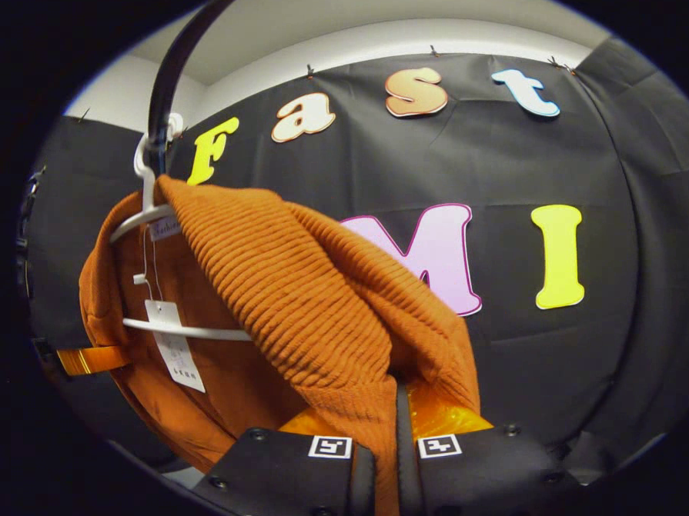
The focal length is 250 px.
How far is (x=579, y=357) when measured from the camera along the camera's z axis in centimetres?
36.6

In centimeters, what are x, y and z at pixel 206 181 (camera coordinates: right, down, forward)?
(-54.5, -33.0, 79.8)

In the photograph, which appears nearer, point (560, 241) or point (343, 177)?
point (560, 241)

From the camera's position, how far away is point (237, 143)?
765 mm

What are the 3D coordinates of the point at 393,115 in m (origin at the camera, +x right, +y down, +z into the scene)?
(0.125, -0.471, 0.591)

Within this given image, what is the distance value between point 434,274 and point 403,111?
53.9 centimetres

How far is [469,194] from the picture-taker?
0.513 metres

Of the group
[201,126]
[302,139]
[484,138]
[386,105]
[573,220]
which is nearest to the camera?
[573,220]

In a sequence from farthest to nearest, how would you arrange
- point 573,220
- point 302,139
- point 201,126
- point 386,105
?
point 201,126, point 302,139, point 386,105, point 573,220

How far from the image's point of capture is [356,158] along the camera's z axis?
24.41 inches

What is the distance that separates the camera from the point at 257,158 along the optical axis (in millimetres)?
733

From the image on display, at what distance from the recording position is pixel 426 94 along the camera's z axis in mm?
557

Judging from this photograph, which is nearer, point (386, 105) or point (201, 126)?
point (386, 105)

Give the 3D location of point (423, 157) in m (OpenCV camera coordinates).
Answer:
(0.194, -0.296, 0.557)

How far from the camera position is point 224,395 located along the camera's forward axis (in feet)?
0.463

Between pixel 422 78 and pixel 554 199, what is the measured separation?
595 millimetres

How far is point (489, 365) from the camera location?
18.23 inches

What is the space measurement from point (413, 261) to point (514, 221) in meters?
0.273

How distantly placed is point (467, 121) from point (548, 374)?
0.822 metres

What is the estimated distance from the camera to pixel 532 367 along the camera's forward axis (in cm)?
42.0

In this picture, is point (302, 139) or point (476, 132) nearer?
point (476, 132)

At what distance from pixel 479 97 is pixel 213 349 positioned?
86.6cm

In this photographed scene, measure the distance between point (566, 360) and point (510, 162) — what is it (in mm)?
622
